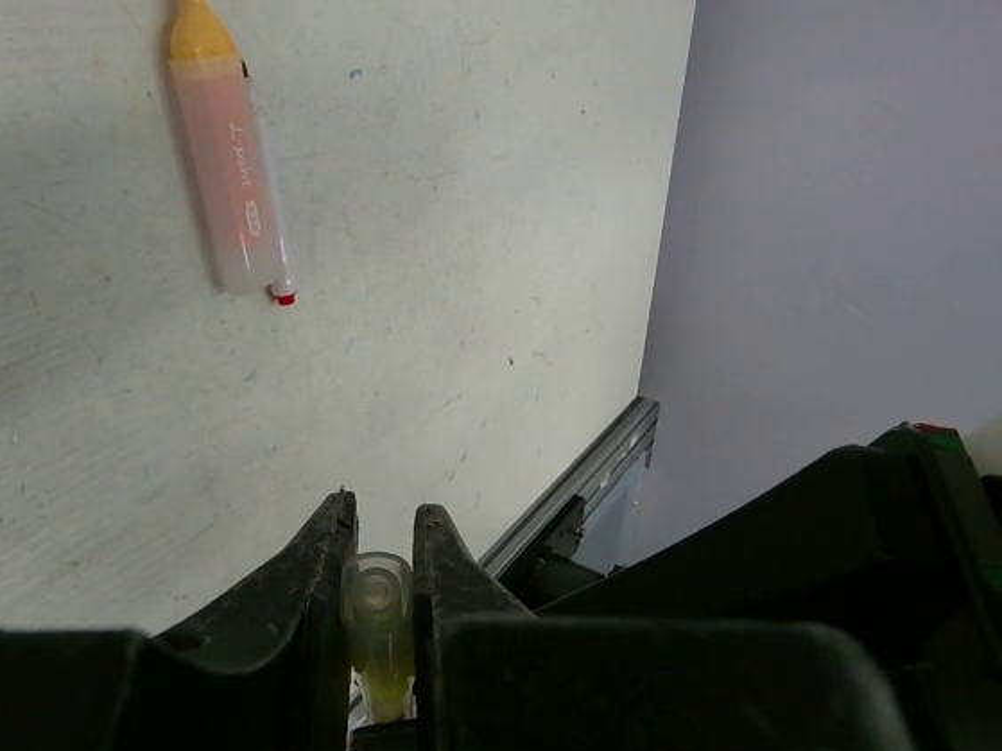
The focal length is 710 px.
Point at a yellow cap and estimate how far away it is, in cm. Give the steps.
Location: (199, 36)
Opposite edges: (172, 30), (226, 30)
Size in pixels = 226 - 172 = 54 px
Actual size ~ 1.6 cm
Depth = focal length * actual size / size in pixels = 710 * 1.6 / 54 = 21.0 cm
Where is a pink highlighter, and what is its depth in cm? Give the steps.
Location: (223, 120)
Opposite edges: (195, 162), (263, 146)
Size in pixels = sqrt((263 - 195)**2 + (162 - 146)**2) = 70 px
Actual size ~ 2.4 cm
Depth = focal length * actual size / size in pixels = 710 * 2.4 / 70 = 24.3 cm
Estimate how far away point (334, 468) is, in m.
0.354
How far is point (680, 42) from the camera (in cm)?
54.7
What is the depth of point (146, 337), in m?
0.242
